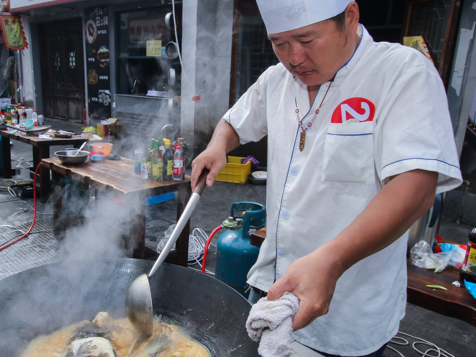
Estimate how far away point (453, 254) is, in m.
2.781
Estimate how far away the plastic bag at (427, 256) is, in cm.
266.6
